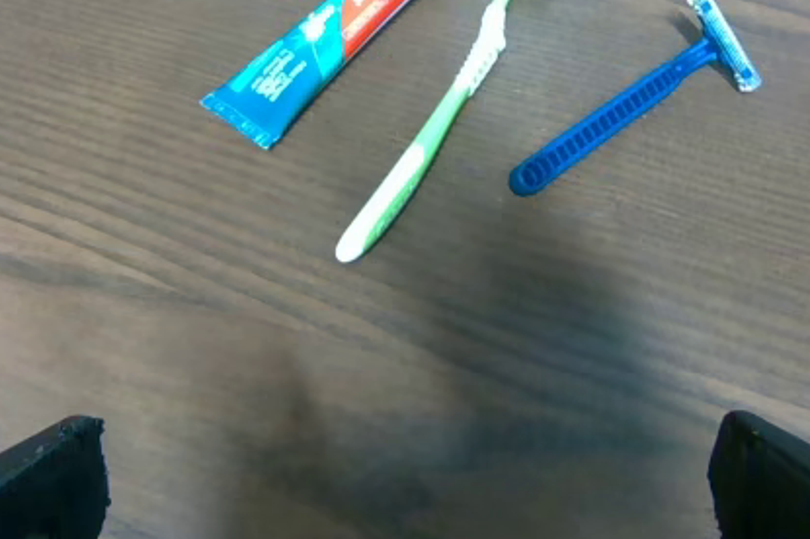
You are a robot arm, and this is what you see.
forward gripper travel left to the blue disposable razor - 14.1 cm
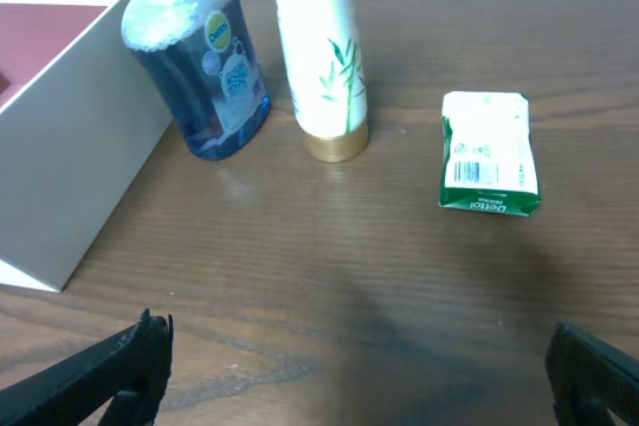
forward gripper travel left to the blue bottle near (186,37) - 16.4 cm
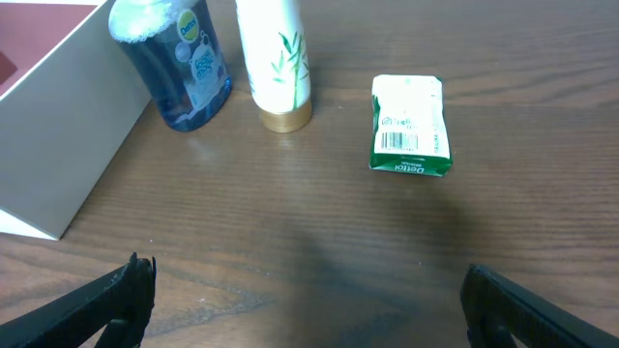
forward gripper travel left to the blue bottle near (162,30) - 16.3 cm
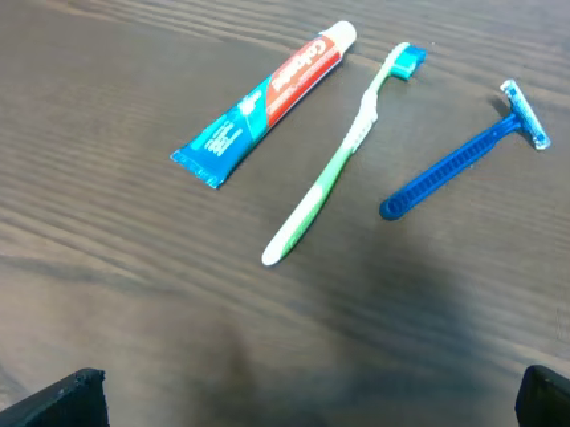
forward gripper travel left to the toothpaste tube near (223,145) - 16.2 cm
